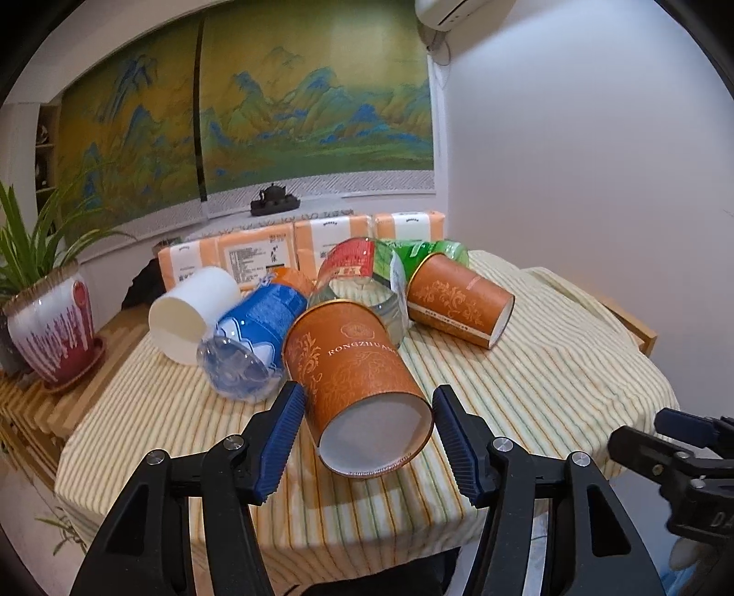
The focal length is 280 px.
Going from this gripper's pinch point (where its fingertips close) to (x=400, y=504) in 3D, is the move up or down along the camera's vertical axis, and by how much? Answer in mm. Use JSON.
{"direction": "down", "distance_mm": 67}

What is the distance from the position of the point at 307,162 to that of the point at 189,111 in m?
0.909

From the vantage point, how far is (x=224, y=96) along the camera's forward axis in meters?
1.191

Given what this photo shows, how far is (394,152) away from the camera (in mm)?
1577

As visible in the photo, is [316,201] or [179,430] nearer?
[179,430]

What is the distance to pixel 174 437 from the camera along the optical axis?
0.158 m

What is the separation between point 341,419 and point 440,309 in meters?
0.161

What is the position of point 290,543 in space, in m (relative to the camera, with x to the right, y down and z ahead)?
(-0.040, 0.117, 0.103)

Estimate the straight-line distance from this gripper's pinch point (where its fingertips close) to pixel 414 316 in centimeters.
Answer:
15.0

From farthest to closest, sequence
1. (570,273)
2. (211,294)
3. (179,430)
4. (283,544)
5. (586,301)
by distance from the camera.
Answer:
(570,273)
(586,301)
(211,294)
(179,430)
(283,544)

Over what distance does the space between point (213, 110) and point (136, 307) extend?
1278 mm

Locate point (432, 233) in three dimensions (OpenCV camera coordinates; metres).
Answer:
(0.099, -0.122, 0.414)

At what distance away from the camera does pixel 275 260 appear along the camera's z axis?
1.280 ft

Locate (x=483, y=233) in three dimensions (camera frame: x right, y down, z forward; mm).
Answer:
(635, -437, 1431)

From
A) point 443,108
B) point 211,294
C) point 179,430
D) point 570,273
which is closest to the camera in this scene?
point 179,430

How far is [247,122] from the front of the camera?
1.321 metres

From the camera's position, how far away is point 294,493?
0.431 feet

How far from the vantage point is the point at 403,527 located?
0.112 metres

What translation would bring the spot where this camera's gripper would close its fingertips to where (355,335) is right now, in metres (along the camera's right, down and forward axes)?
(-0.006, -0.024, 0.003)

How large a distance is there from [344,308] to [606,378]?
232 millimetres

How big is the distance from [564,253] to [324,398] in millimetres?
1110

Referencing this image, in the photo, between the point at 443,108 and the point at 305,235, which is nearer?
the point at 305,235

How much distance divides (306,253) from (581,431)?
0.388 metres

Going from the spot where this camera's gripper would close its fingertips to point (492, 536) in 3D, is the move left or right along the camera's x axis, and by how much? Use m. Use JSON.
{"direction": "right", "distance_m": 0.028}

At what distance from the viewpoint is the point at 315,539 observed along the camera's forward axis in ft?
0.348

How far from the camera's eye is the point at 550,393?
0.183 metres
